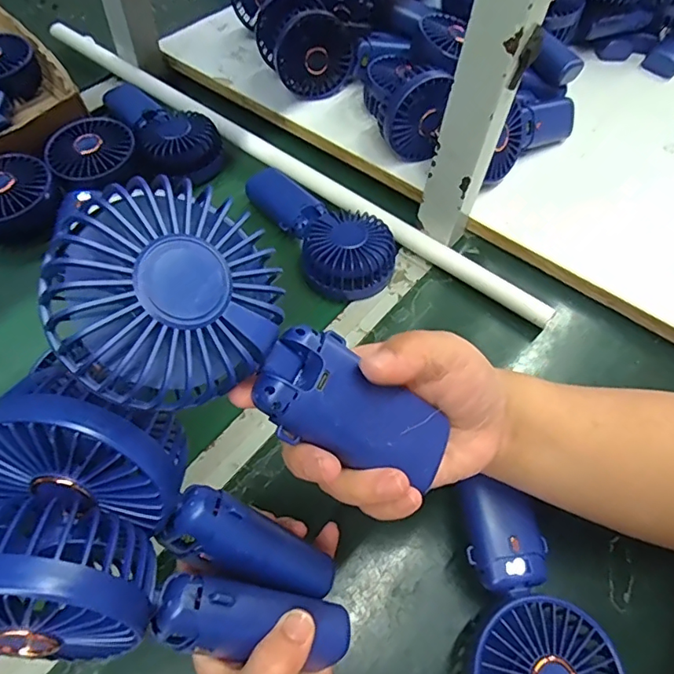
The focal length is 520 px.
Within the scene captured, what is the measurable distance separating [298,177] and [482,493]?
0.366m

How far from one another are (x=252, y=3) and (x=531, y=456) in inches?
25.14

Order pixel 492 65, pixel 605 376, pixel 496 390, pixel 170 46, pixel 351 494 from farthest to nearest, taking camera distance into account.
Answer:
1. pixel 170 46
2. pixel 605 376
3. pixel 492 65
4. pixel 496 390
5. pixel 351 494

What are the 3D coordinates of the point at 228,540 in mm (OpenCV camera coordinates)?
(-52, 98, 249)

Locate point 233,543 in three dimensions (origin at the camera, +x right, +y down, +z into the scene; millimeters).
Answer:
(-50, 100, 250)

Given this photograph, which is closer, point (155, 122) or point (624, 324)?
point (624, 324)

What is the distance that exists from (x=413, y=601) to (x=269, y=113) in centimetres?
51.7

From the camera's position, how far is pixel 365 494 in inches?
8.76

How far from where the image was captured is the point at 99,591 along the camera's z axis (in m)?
0.194

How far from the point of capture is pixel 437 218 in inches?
19.06

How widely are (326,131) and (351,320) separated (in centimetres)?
24.0

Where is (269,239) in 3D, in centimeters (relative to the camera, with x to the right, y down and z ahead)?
(-6.9, -9.9, 52.7)

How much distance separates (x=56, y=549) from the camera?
0.636 ft

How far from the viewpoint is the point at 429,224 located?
19.43 inches

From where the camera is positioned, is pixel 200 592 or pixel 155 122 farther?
pixel 155 122

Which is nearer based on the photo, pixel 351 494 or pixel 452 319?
pixel 351 494

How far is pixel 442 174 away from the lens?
0.446 meters

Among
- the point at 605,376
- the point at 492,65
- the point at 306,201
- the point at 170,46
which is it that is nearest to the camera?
the point at 492,65

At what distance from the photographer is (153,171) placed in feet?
1.736

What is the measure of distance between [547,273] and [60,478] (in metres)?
0.446

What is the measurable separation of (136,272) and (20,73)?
58.5 cm

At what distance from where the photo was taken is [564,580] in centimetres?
35.0

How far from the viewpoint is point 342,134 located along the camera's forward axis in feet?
1.878
